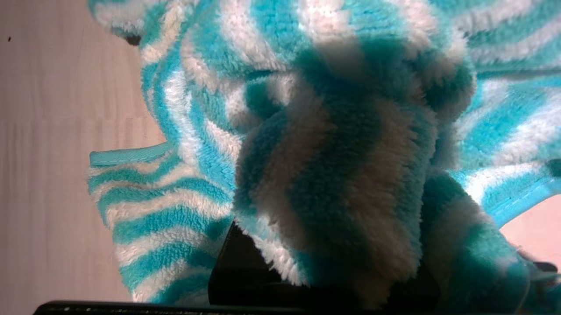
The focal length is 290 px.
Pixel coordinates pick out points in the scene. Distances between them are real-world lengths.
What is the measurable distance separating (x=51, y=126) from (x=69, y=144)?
0.016m

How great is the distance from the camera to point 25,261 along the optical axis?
0.567 ft

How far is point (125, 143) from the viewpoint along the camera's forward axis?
151mm

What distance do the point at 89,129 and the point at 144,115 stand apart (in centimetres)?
3.6

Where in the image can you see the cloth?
(337, 174)

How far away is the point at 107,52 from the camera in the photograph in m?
0.149

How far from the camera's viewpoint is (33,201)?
0.551ft

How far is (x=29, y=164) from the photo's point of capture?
167mm

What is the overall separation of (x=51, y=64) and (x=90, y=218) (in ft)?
0.296

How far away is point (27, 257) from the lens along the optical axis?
172mm

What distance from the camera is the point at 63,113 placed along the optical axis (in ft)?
0.520

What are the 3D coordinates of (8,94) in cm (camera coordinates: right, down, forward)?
(-16.4, -4.0, 16.8)

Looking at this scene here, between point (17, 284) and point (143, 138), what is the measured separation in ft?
0.432

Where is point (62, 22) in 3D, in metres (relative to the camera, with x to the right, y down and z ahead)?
(-0.122, -0.077, 0.155)

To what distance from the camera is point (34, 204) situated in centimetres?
16.8
